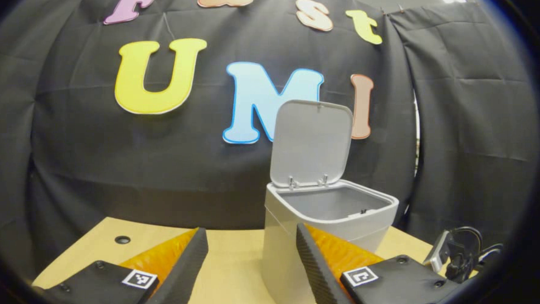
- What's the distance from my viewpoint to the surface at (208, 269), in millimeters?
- ~462 millimeters
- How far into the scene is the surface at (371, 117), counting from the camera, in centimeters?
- ~86.9 centimeters
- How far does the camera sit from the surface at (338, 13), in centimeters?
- ~79.4 centimeters
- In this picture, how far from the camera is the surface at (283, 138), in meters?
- ~0.440 meters
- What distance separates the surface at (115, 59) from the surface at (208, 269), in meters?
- ~0.998 meters
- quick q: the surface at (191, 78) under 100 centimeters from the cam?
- yep
